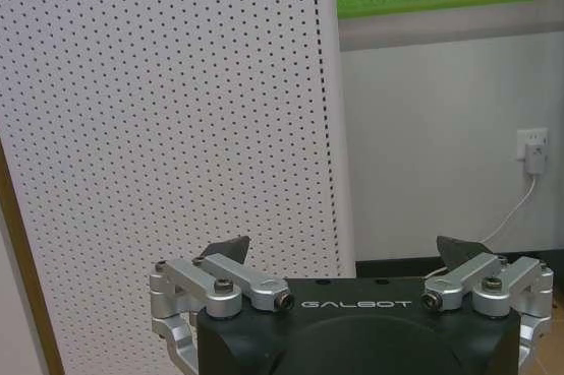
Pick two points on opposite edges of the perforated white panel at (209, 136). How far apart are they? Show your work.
Real size ~ 53.4 cm
Endpoints: (5, 151), (339, 127)
Apparent size = sqrt((339 - 5)**2 + (151 - 127)**2) = 335 px
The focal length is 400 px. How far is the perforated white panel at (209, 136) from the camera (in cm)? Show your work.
Distance from the camera = focal length * real size / apparent size = 400 * 53.4 / 335 = 63.8 cm
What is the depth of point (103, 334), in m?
0.71
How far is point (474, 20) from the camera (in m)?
1.04
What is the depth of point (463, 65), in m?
1.07
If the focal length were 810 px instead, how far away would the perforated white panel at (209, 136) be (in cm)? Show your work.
Distance from the camera = focal length * real size / apparent size = 810 * 53.4 / 335 = 129.1 cm
